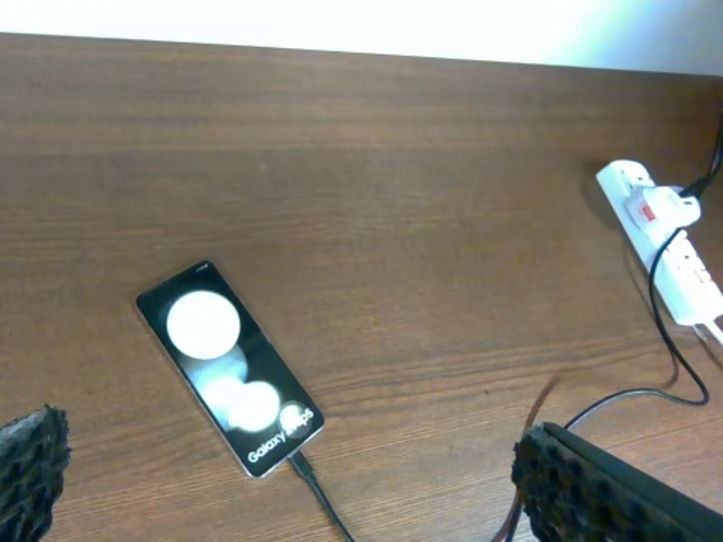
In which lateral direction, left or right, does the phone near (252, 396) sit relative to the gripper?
left
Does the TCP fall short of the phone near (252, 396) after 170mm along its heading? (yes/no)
Yes.
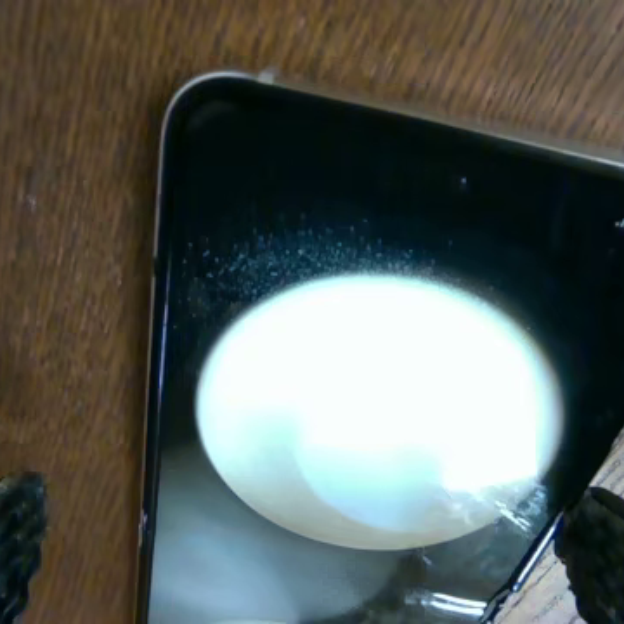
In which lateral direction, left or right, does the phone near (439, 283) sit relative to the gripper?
right
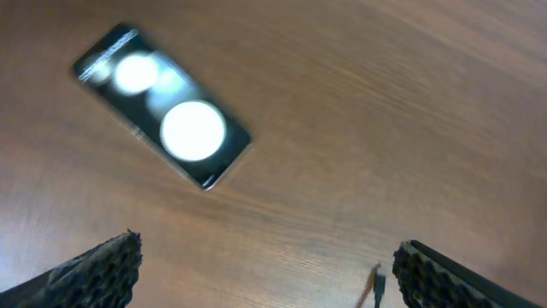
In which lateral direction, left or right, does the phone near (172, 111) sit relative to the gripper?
left
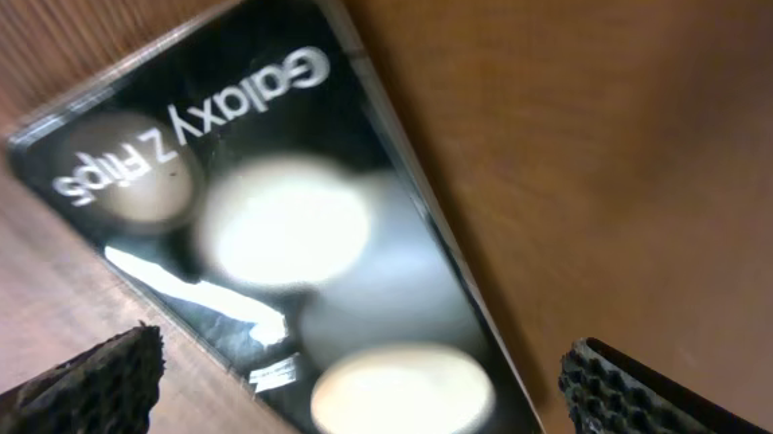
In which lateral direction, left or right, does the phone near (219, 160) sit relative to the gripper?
left
